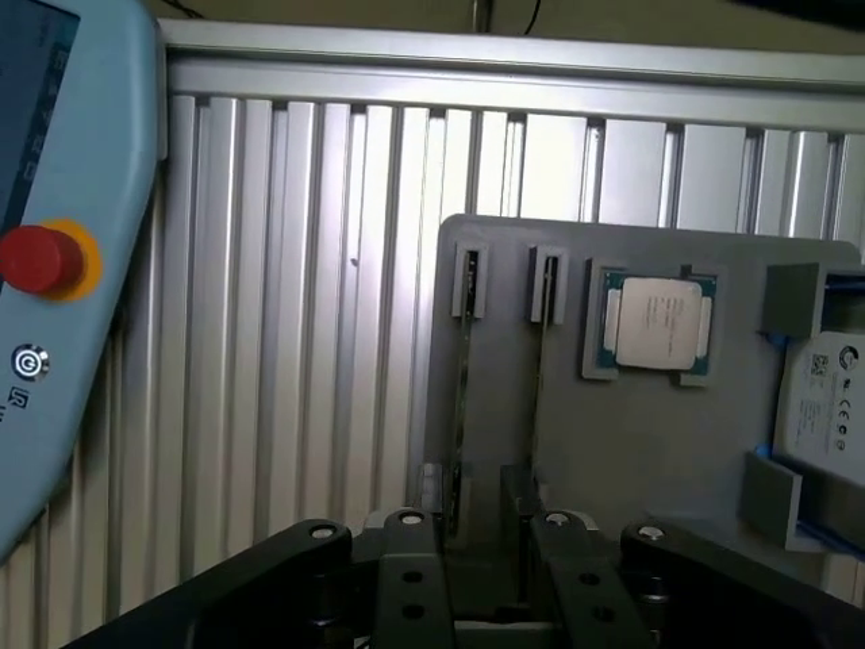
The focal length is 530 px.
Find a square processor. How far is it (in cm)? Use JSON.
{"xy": [656, 318], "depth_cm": 24.8}
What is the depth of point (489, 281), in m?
0.263
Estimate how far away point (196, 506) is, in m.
0.283
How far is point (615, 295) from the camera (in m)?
0.249
